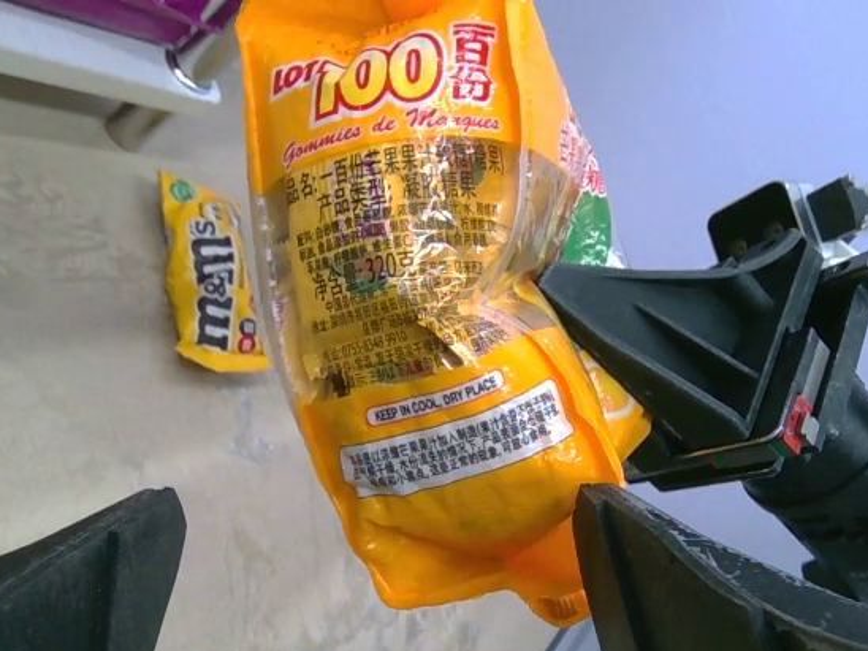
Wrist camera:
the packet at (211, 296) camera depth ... 15.4 inches
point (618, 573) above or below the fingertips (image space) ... below
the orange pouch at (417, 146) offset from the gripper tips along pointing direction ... 2.6 inches
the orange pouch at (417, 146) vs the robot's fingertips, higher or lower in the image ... higher
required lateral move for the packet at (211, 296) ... left
